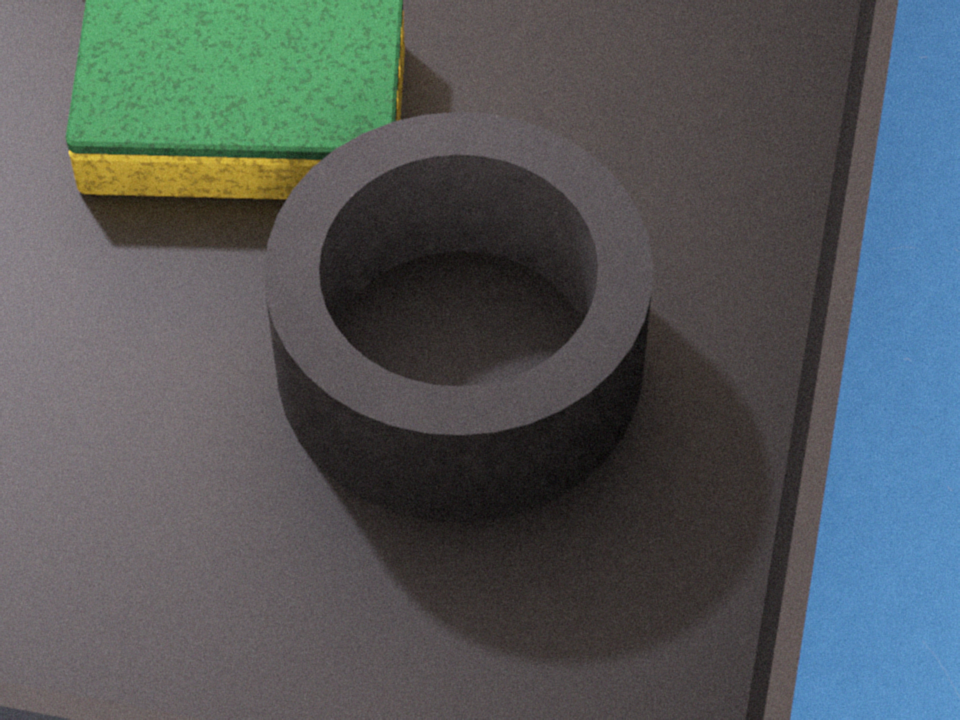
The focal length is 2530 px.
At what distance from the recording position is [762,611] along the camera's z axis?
687mm

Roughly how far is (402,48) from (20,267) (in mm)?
134

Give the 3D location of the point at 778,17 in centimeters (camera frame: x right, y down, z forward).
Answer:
(9.4, -10.8, 79.7)

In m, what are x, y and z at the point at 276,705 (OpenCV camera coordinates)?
(-0.054, 0.092, 0.673)

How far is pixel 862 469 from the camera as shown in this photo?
0.71 meters

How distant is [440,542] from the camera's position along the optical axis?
698mm

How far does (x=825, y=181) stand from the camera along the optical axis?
0.76m

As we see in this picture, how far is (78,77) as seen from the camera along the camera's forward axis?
750 mm

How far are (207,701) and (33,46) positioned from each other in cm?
23.2

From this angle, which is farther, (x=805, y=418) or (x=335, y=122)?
(x=335, y=122)

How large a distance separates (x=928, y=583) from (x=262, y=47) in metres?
0.25

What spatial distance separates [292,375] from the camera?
0.68 m

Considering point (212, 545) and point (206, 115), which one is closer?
point (212, 545)

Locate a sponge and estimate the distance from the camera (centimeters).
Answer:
(227, 92), 74.7 centimeters

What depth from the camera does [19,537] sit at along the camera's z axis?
2.295 ft

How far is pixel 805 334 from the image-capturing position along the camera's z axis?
73.4cm

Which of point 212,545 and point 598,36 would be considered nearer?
point 212,545

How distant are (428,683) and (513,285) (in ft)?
0.42
